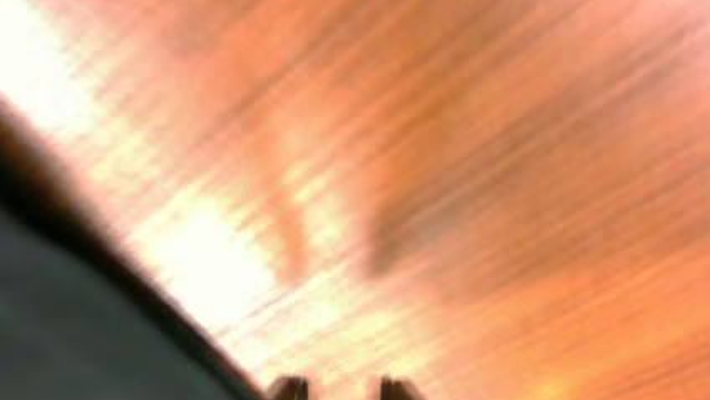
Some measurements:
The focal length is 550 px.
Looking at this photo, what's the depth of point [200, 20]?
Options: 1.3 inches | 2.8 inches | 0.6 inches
2.8 inches
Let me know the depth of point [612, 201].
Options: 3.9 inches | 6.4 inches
3.9 inches
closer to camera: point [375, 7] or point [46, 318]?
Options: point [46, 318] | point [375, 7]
point [375, 7]
